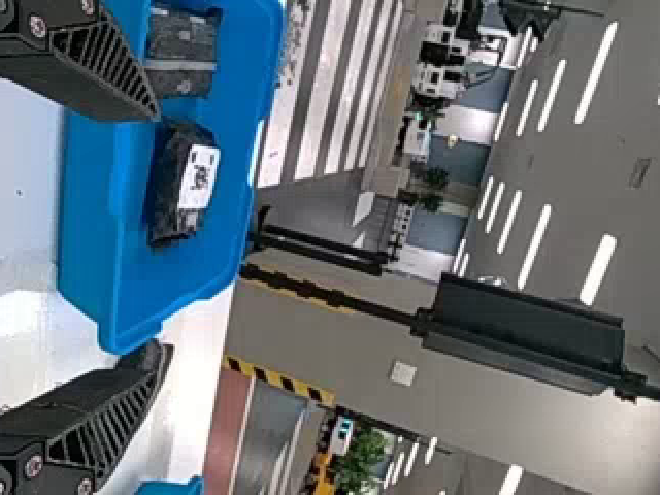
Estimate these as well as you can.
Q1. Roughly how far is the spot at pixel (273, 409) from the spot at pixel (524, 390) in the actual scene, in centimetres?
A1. approx. 319.3cm

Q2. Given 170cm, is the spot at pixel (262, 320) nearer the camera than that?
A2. no

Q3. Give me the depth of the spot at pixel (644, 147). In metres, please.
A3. approx. 4.022m

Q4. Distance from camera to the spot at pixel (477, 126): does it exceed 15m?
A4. no

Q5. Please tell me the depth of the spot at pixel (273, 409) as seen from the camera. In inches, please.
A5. approx. 196.6in

